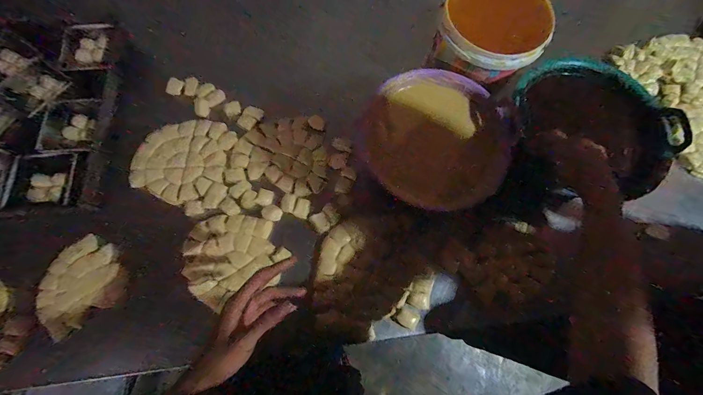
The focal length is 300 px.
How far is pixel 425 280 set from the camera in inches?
23.04

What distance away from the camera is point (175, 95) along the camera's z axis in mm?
684

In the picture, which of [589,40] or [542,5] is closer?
[542,5]

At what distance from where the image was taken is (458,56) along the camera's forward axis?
58.8 cm

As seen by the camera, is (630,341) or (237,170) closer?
(630,341)

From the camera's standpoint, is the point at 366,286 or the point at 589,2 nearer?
the point at 366,286

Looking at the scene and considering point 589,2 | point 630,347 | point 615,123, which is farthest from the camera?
point 589,2

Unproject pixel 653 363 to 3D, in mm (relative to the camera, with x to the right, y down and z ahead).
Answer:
(314, 173, 314)

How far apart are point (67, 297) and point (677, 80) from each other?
4.524 feet

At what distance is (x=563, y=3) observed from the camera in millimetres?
1286

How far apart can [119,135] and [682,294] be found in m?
1.29

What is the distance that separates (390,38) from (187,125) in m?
0.96

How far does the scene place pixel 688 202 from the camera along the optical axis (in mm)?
723

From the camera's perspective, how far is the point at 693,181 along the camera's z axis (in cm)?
71.2

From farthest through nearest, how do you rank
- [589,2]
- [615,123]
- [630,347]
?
1. [589,2]
2. [615,123]
3. [630,347]

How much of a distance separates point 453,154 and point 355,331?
1.277 ft

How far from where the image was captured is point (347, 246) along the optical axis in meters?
0.60

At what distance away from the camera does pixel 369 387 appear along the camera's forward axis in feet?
4.28

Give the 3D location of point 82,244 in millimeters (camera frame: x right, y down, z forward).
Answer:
(-501, 88, 563)

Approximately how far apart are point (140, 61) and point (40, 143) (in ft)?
0.90

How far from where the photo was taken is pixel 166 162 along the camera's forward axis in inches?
24.45

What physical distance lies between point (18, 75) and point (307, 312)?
2.389 ft

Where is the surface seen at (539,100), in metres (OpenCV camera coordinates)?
(0.361, -0.185, 0.579)
